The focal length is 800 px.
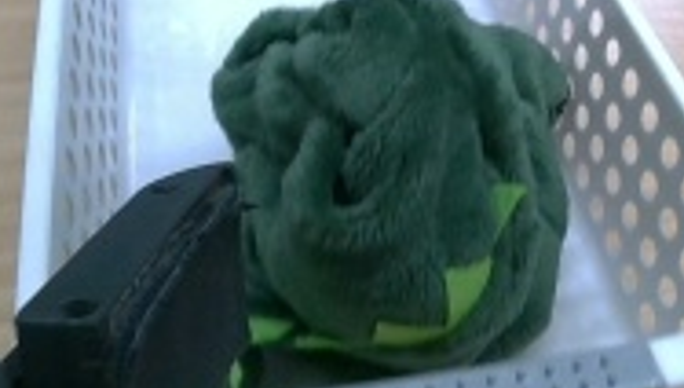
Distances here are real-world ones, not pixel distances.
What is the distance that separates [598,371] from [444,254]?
40 millimetres

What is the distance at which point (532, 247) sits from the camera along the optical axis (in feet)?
0.647

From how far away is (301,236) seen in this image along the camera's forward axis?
0.167 m

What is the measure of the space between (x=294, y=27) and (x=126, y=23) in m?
0.113

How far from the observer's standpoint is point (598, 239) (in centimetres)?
26.1

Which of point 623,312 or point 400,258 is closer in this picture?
point 400,258

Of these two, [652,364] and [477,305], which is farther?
[477,305]

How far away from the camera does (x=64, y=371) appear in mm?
69

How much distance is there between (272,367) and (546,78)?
133 millimetres

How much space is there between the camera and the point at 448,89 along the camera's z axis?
0.179m

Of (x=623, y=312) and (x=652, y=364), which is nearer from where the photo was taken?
(x=652, y=364)

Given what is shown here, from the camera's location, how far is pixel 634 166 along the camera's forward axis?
23.6cm

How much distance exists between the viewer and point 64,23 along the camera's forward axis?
0.214 m

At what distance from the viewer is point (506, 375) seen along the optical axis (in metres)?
0.159

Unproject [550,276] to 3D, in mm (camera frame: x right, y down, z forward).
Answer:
(60, 24, 225)

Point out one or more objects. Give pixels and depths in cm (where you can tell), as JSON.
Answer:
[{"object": "crumpled dark green cloth", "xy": [389, 170], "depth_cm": 16.2}, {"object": "white perforated basket", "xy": [115, 5]}]

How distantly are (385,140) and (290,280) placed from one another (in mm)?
42

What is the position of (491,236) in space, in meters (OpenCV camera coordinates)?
(0.034, 0.009, 0.178)
